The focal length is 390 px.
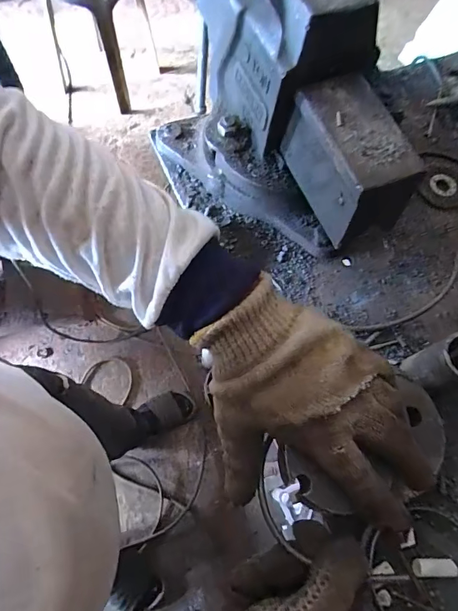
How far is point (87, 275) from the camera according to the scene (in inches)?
10.09

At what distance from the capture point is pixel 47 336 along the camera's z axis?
1.24 m

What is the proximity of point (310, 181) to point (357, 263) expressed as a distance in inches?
4.55

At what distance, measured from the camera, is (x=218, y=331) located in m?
0.26

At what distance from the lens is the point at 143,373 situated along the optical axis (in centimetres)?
123.7

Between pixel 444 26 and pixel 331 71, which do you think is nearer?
pixel 331 71

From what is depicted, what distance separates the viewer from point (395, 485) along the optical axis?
262mm

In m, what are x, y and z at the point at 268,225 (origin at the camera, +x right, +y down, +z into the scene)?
(0.042, -0.085, 0.419)

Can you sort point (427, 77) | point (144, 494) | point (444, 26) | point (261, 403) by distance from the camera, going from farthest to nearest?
1. point (444, 26)
2. point (144, 494)
3. point (427, 77)
4. point (261, 403)

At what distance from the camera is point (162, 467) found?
3.741ft

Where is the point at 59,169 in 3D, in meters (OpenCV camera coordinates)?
(-0.097, -0.078, 0.224)

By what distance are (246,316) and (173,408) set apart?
100.3 centimetres

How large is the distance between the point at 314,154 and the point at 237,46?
12.0 centimetres

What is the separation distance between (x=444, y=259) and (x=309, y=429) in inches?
11.35

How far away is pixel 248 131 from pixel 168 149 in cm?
9.8

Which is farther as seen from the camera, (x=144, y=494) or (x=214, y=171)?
(x=144, y=494)

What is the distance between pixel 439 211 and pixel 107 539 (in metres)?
0.46

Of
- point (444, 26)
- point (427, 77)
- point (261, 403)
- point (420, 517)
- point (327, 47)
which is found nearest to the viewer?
point (261, 403)

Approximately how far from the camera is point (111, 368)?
1.24m

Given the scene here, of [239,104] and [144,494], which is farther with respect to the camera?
[144,494]

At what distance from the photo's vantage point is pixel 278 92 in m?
0.32

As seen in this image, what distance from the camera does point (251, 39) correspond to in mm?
322

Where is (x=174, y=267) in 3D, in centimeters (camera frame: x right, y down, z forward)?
(-3.3, -2.3, 23.8)
